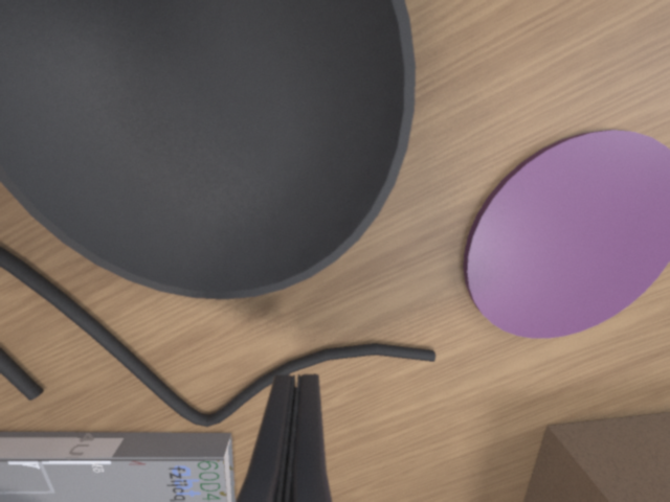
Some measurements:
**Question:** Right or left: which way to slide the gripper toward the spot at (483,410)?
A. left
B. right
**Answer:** B

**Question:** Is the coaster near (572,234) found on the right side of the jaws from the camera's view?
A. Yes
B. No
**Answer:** A

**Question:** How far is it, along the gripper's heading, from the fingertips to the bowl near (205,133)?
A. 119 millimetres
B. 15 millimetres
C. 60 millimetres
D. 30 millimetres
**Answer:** D

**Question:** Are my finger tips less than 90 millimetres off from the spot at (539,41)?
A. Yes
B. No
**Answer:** B

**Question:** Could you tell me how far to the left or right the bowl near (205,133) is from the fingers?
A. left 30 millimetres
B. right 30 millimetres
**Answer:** A

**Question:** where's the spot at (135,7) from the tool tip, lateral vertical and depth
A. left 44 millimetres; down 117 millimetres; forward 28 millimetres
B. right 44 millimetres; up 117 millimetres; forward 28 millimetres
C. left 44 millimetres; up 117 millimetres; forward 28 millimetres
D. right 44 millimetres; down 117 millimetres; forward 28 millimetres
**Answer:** C

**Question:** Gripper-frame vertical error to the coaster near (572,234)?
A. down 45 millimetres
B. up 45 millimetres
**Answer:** B

